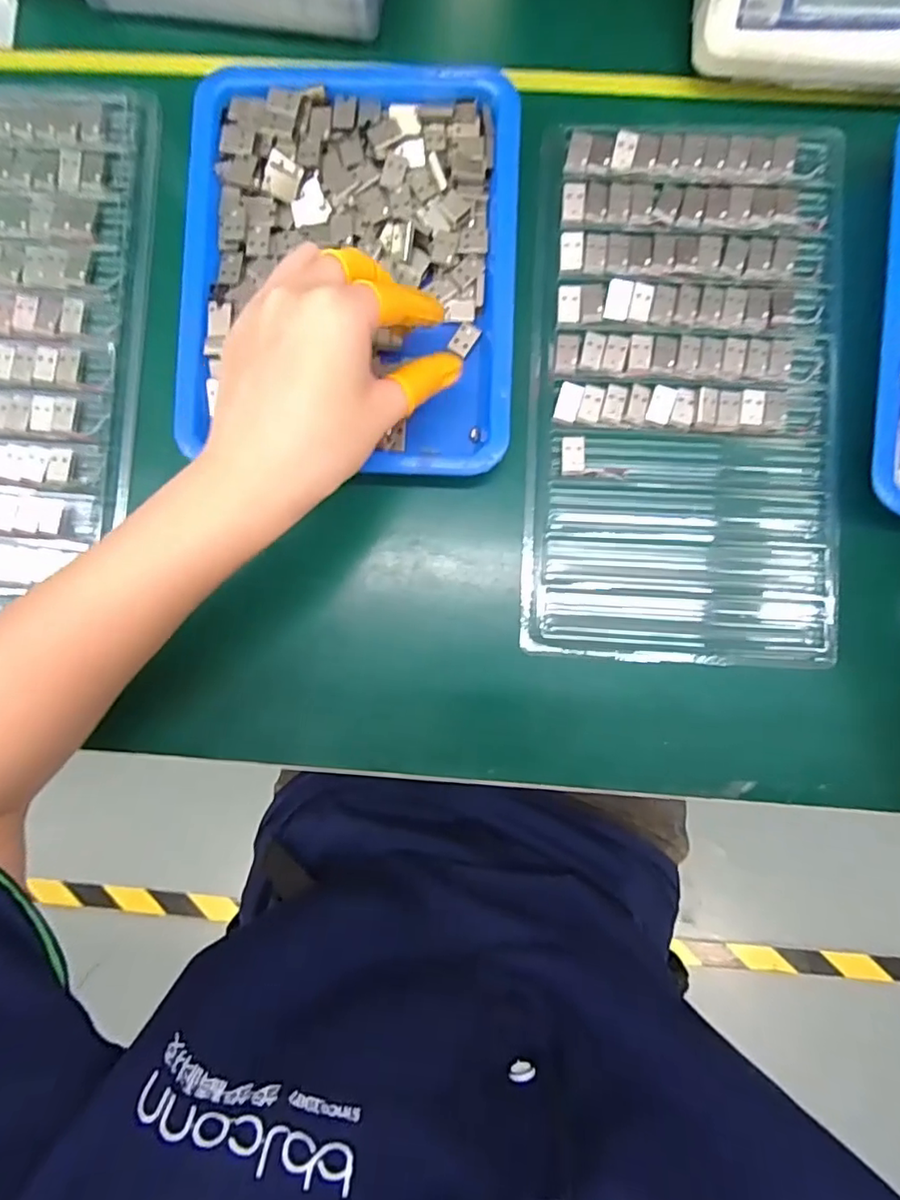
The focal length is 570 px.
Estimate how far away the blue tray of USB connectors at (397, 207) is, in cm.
30.7
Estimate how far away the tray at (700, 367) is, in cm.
31.0
